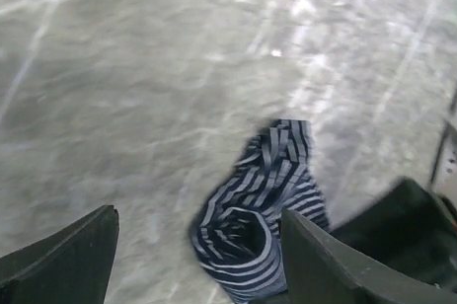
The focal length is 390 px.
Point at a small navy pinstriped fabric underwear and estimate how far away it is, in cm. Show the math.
Location: (236, 239)
Endpoints: (231, 298), (302, 122)
Size in the image = sqrt((302 - 231)**2 + (298 - 122)**2) = 190 px
Real size ~ 12.4 cm
Depth = focal length * real size / size in the image = 390 * 12.4 / 190 = 25.5 cm
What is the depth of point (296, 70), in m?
0.258
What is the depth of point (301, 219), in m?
0.129
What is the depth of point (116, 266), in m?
0.211
